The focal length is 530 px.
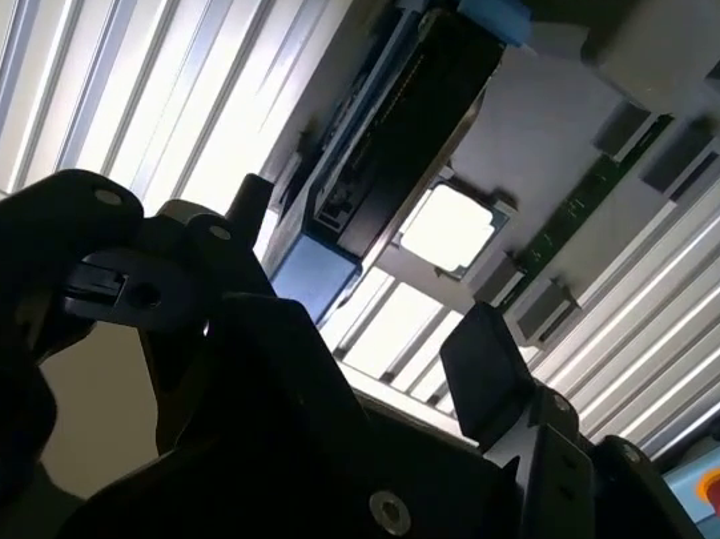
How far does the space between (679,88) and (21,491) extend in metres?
0.168

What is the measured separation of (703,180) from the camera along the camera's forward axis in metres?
0.303

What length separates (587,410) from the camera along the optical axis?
1.250 feet

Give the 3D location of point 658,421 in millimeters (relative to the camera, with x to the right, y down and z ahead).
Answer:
(220, 112, 387)

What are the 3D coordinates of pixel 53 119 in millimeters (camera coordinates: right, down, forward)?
(-165, -81, 281)

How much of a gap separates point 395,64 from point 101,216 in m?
0.088

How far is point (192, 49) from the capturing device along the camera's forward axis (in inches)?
10.50

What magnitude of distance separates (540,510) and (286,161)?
0.241 meters

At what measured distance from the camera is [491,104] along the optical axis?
0.901ft

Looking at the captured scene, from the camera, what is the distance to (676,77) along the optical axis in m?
0.142

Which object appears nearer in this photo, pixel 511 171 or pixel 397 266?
pixel 511 171

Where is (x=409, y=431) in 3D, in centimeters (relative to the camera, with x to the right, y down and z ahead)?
(0.8, 2.7, 8.7)

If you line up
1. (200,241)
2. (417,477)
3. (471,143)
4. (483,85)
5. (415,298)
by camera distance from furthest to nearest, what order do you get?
(415,298) > (471,143) > (483,85) > (200,241) > (417,477)

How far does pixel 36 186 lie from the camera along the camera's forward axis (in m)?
0.088

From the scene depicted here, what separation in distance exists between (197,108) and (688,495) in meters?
0.419

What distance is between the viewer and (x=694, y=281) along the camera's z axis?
1.095ft

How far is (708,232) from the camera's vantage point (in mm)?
318

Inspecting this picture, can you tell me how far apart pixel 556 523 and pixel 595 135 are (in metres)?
0.253

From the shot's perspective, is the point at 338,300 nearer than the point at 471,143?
Yes

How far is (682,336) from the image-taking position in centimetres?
35.2

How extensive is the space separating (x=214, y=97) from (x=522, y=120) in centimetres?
16.2

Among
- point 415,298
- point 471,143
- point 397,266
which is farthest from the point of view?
point 415,298

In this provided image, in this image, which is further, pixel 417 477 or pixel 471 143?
pixel 471 143
